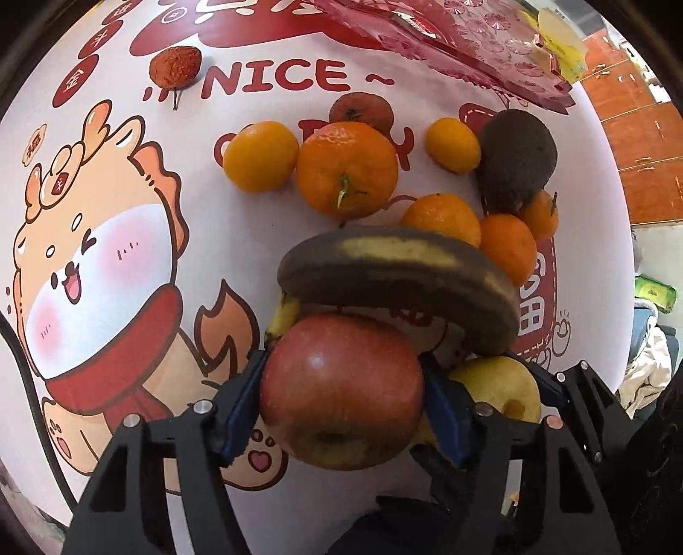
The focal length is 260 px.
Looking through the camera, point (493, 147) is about twelve centimetres away.
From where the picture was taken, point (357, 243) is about eight centimetres away.
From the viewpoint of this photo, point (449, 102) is fifteen centimetres away.
